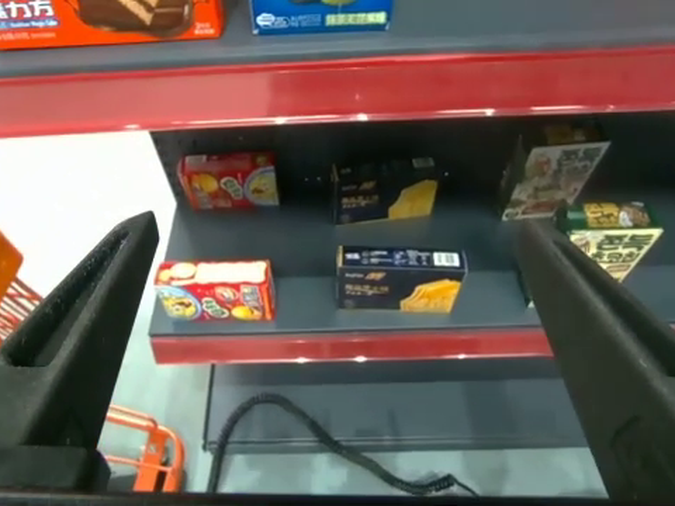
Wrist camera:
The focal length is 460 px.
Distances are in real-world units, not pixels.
[request] What distance is there between the spot at pixel column 453, row 176 and the spot at pixel column 16, row 401?
[reply] 752 mm
[request] By what amount is the spot at pixel column 470, row 415 deeper than the spot at pixel column 449, row 165?
[reply] 209 mm
[request] Roughly how far is the spot at pixel column 519, row 477 from the spot at pixel column 449, row 165 in the actual scene?
[reply] 646 mm
[request] For this image, determine the depth of the spot at pixel column 16, row 401.
[reply] 68 mm
[request] The spot at pixel column 519, row 477 and the spot at pixel column 623, row 65: which one is nearer to the camera?
[reply] The spot at pixel column 623, row 65
[request] What depth would a depth sensor at the camera report for the spot at pixel column 453, row 176?
[reply] 766 mm
[request] The spot at pixel column 176, row 420 — depth?
[reply] 985 mm
